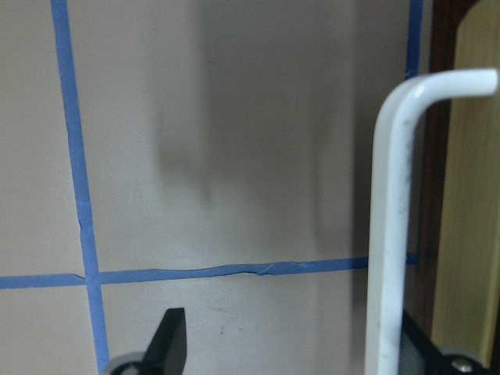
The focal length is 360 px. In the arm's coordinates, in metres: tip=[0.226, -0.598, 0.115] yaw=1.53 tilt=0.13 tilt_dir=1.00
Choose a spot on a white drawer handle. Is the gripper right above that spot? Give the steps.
White drawer handle: pixel (387, 234)
Going straight down, the gripper lands at: (250, 234)
Offset right in the image ≈ 0.040 m
Offset up in the image ≈ 0.042 m
Image right, in the arm's axes = (cos(yaw), sin(yaw)) = (cos(1.53), sin(1.53)) = (0.041, 0.999)
Image up, in the arm's axes = (-sin(yaw), cos(yaw)) = (-0.999, 0.041)
Move = offset right × image right + offset up × image up = 0.040 × (0.041, 0.999) + 0.042 × (-0.999, 0.041) = (-0.040, 0.042) m
Goal = tip + move = (0.226, -0.598) + (-0.040, 0.042) = (0.186, -0.556) m
Distance to move = √((-0.040)² + 0.042²) = 0.058 m
Lined up (within 0.02 m)? 0.058 ≥ 0.02, so no
